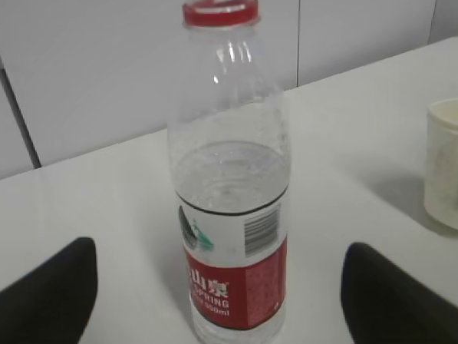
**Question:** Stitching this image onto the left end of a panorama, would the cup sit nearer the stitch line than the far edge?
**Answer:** yes

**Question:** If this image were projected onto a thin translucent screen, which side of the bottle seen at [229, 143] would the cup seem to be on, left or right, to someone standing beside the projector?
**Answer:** right

